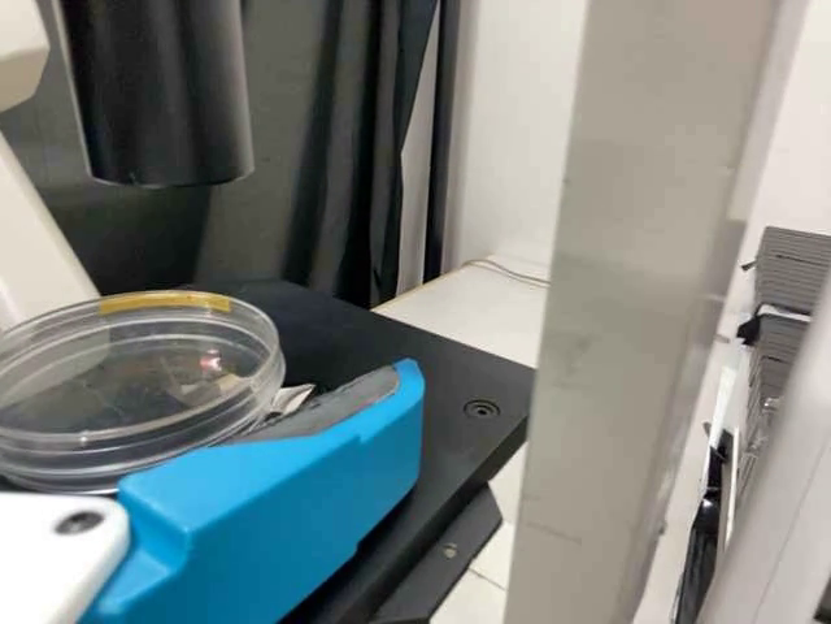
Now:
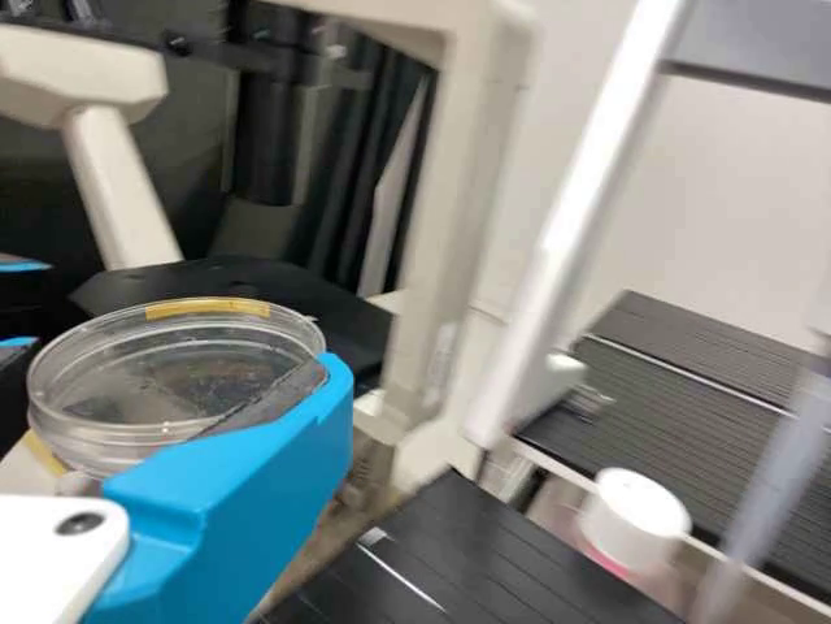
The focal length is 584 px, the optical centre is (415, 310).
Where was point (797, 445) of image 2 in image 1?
out of view
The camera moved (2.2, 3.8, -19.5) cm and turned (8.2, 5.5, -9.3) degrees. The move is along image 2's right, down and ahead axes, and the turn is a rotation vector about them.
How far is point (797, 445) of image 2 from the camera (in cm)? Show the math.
Same point in image 1: out of view, so can't triangulate
Depth by eye ≈ 26.1 cm
